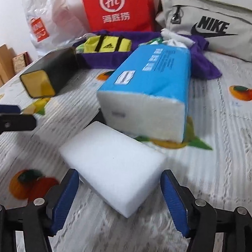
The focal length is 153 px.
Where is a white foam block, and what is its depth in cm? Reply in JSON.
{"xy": [113, 164], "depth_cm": 11.1}
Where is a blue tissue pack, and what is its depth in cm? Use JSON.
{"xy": [148, 87], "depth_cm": 13.2}
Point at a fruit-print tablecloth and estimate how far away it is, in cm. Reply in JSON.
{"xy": [240, 137], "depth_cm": 14.0}
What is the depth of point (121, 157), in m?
0.12
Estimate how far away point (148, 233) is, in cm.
9.9
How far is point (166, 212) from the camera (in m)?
0.11
